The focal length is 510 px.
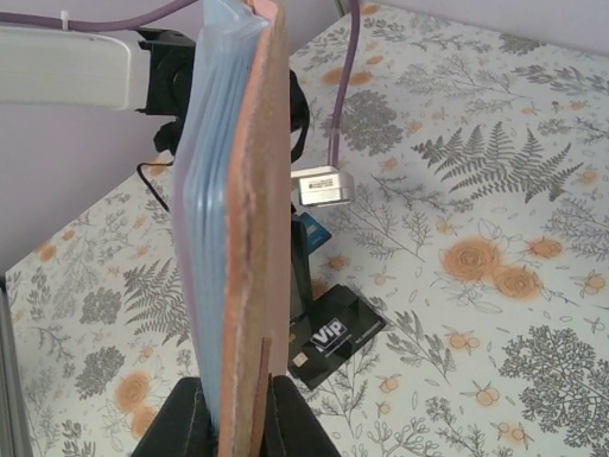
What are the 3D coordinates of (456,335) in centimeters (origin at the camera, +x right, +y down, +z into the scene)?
(11.6, 8.3, 41.9)

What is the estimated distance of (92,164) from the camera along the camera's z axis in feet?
2.458

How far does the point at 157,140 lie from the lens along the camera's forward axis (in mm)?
440

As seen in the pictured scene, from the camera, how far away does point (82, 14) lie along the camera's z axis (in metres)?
0.645

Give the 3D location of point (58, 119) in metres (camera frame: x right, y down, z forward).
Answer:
(-0.355, -0.158, 0.692)

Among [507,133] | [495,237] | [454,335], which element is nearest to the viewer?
[454,335]

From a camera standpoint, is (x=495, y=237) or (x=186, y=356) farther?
(x=186, y=356)

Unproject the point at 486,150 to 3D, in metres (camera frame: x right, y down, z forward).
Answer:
(0.176, -0.078, 0.532)

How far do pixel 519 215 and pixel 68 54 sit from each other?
39.2 cm

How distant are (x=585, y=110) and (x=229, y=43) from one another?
0.527 meters

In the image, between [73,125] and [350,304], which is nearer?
[350,304]

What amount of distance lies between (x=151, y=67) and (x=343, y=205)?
0.836 feet

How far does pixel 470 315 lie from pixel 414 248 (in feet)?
0.274

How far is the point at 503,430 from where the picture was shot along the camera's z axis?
1.195 ft

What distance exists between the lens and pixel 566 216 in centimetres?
45.3

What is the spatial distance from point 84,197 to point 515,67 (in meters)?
0.617

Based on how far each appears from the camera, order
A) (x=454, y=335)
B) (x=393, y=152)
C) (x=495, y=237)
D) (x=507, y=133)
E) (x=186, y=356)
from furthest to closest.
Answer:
(x=393, y=152)
(x=507, y=133)
(x=186, y=356)
(x=495, y=237)
(x=454, y=335)

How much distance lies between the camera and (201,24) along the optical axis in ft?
2.413

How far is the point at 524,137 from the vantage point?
52.4 centimetres

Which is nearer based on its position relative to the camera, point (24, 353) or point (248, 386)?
point (248, 386)

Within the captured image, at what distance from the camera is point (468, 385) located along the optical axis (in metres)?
0.391

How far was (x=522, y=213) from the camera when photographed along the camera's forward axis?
46.9cm

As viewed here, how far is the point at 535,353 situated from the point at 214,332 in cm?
37.4
